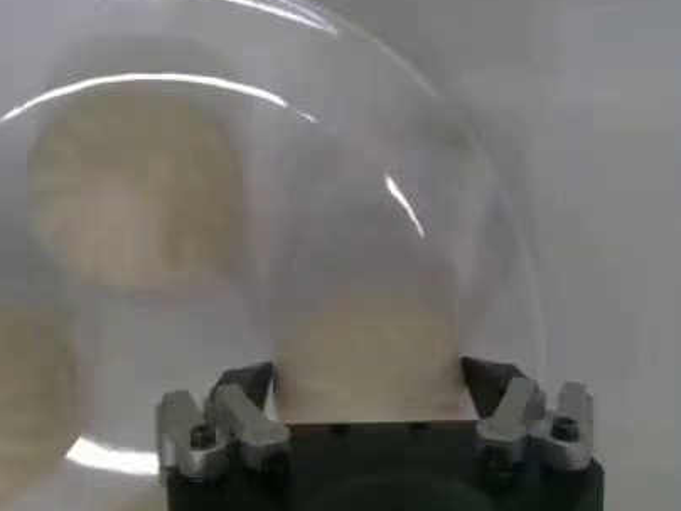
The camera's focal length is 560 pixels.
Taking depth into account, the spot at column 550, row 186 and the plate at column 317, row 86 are 12 centimetres apart.
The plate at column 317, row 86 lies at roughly 24 centimetres from the camera.
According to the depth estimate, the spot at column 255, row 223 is 24 centimetres from the camera.
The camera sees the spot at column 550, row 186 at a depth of 26 centimetres.
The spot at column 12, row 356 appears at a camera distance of 23 centimetres.
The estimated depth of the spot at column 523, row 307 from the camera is 24 centimetres.
